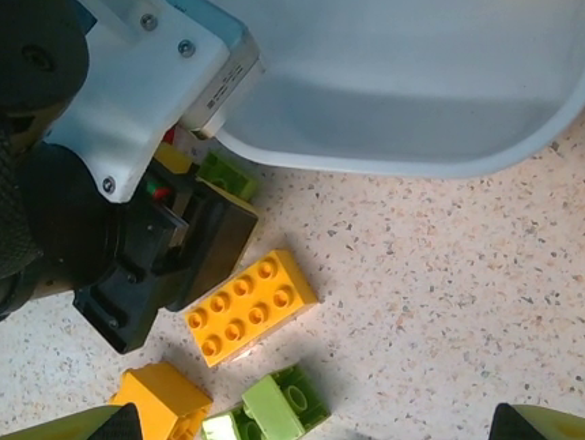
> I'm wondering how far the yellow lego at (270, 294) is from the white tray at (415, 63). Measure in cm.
~13.3 cm
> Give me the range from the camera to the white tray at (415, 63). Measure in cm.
~25.6 cm
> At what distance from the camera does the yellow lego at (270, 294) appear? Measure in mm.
~262 mm
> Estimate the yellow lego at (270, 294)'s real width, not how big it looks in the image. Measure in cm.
~3.2 cm
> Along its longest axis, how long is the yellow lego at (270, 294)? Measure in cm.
~6.6 cm
